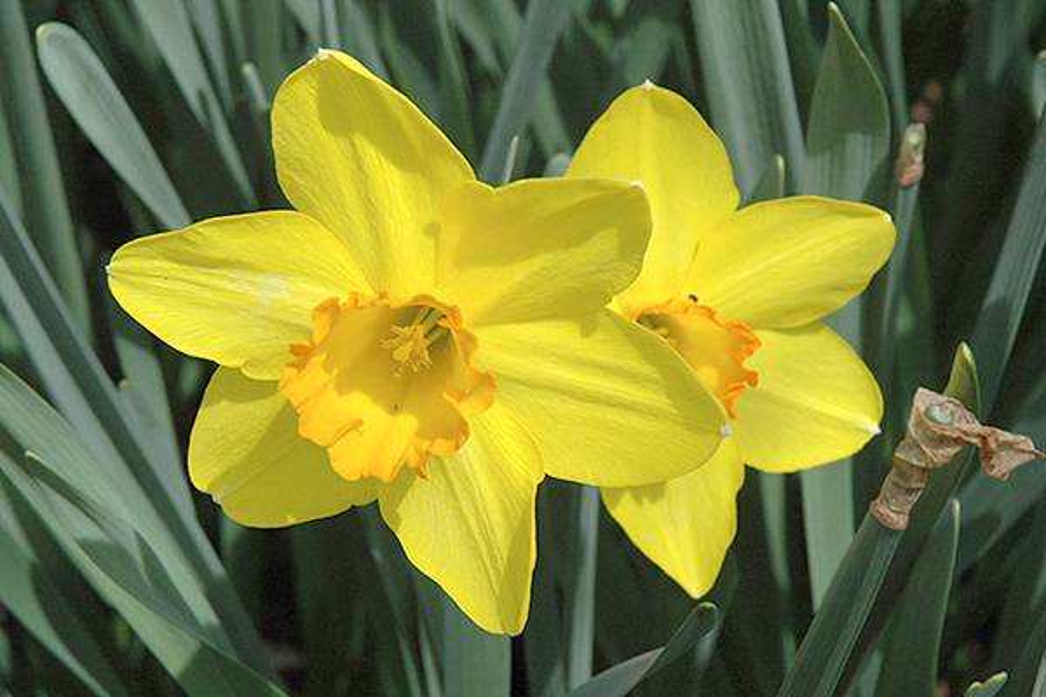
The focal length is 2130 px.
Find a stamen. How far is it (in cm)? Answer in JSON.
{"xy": [415, 340], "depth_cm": 34.9}
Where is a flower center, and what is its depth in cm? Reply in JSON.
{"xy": [386, 384], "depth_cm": 35.6}
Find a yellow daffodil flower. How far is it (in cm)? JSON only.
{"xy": [419, 338], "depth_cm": 34.9}
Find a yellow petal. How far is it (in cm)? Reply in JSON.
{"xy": [234, 284], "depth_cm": 32.7}
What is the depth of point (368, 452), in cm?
32.9
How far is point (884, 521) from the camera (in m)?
0.31
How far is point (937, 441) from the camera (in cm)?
30.3
